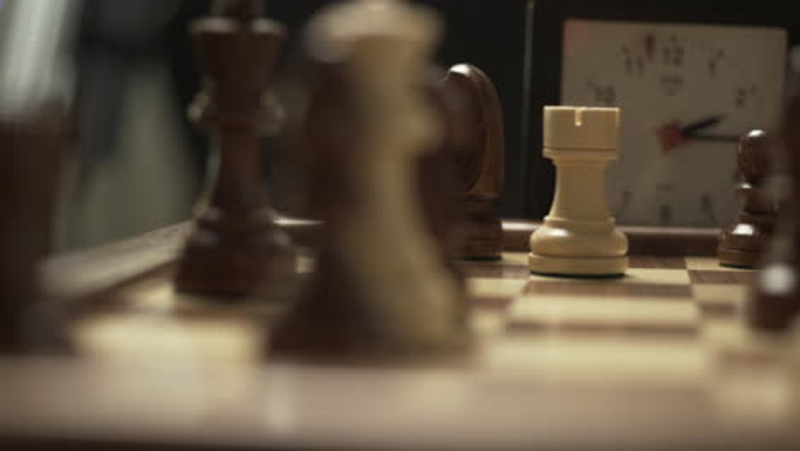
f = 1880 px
<question>Along the viewing direction, how far away is the point at column 284, row 275?</question>
<answer>Around 53.6 cm</answer>
<question>What distance is the chess piece base near column 238, row 260 from the camera at?</question>
<answer>Around 52.2 cm</answer>
<question>What's the distance to the point at column 0, row 117 from the camera position?</question>
<answer>Around 45.1 cm</answer>
